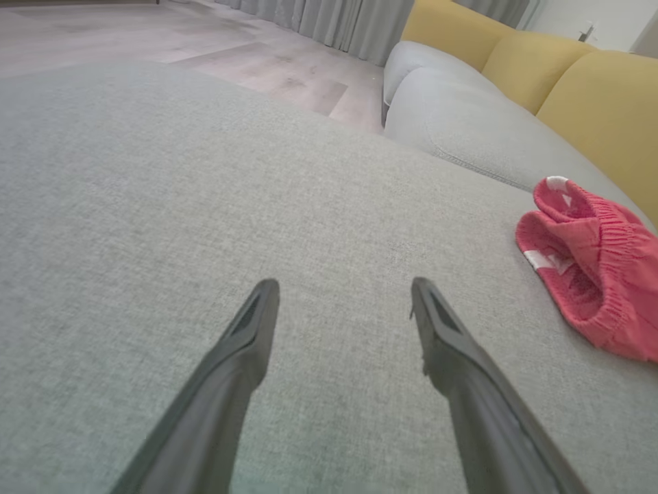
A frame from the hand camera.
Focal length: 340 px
Query: Between point (496, 199) and the garment at (617, 288), how far is it?
Result: ~164 millimeters
Query: What's the depth to the garment at (617, 288)?
Result: ~185 millimeters
Query: Which is closest to the camera between point (72, 301) and point (496, 199)?
Result: Point (72, 301)
Query: Measure the straight-line distance from point (133, 40) to point (409, 84).
Result: ~1318 millimeters
Query: Let me know how far beyond point (63, 117) point (433, 32) sits along the viewing direction.
Result: ~2239 millimeters
Query: How far is point (72, 301) from point (154, 25)?
Result: ~2378 millimeters
Query: Which has more distance from the camera: point (133, 40) or point (409, 84)?
Result: Point (133, 40)
Query: Give the depth of point (154, 25) relative to the camera.
Result: ~1942 millimeters
